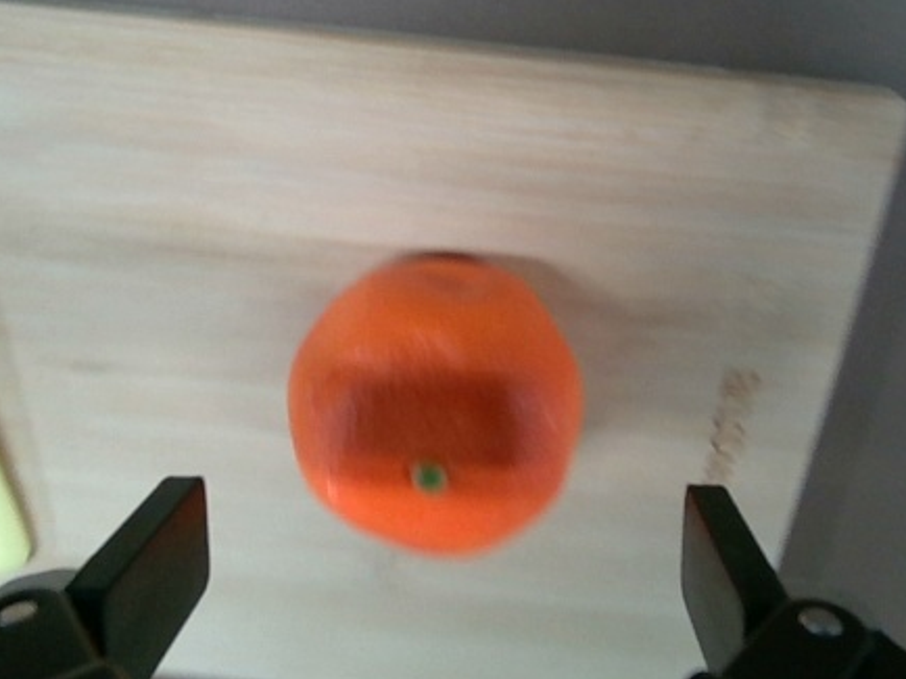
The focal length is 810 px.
**Question:** Which is nearer to the fingers' tips: the wooden cutting board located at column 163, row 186 or the orange?
(a) the orange (b) the wooden cutting board
**Answer:** (a) the orange

